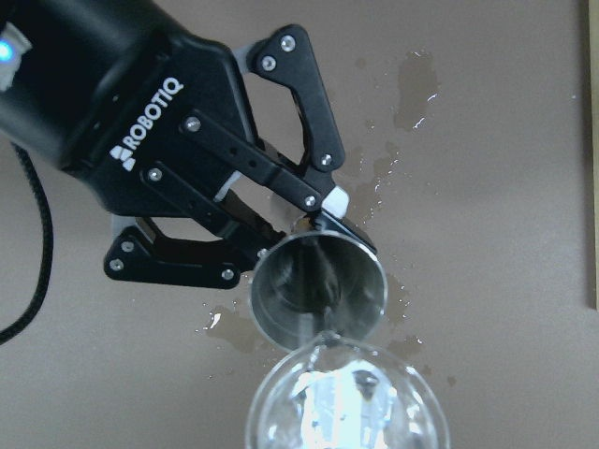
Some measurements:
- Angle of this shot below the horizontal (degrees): 81
